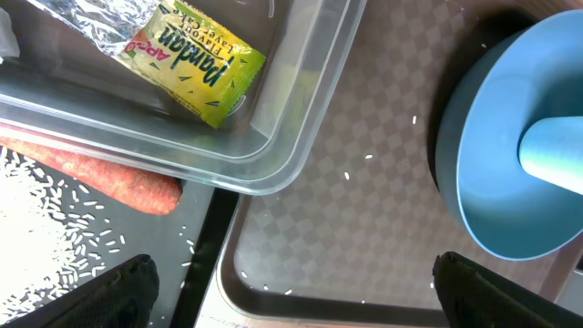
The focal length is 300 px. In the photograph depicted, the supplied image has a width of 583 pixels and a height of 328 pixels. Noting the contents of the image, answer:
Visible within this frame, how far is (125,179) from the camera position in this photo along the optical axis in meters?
0.169

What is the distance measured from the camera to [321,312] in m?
0.259

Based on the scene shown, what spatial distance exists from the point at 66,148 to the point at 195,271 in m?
0.143

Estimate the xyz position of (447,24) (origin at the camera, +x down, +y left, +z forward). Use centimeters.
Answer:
(-11.3, -12.3, 23.5)

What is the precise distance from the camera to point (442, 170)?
24.4 centimetres

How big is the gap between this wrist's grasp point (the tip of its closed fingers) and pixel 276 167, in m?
0.047

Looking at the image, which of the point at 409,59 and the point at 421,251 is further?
the point at 421,251

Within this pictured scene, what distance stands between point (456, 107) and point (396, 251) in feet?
0.454

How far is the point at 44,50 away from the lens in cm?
16.6

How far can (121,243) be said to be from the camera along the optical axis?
0.203 meters

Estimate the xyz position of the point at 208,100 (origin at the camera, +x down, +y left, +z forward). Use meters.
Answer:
(-0.041, 0.055, 0.190)

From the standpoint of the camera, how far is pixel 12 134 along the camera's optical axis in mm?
101

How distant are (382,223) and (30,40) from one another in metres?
0.275

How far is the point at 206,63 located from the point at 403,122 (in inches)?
6.29

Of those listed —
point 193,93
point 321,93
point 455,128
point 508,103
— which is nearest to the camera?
point 321,93

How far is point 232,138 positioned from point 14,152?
12.7 cm

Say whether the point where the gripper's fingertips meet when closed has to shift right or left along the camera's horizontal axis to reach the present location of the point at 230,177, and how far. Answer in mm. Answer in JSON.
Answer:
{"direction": "left", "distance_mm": 25}

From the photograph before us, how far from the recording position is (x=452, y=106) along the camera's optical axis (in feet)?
0.770

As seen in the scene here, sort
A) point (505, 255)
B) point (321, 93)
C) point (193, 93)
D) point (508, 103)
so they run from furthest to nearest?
point (508, 103), point (505, 255), point (193, 93), point (321, 93)

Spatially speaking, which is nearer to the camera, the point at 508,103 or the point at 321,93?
the point at 321,93

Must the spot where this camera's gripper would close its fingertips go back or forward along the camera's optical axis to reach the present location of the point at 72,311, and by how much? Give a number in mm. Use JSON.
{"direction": "back", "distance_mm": 32}

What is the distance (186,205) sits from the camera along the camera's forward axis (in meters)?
0.210

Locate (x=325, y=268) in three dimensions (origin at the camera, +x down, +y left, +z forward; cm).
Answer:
(9.1, -2.8, 25.9)

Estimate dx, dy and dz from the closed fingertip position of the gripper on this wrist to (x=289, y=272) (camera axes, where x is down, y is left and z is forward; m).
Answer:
(0.057, 0.003, 0.154)

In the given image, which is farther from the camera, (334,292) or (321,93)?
(334,292)

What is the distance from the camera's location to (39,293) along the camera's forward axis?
0.642 feet

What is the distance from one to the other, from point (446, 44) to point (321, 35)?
0.165 meters
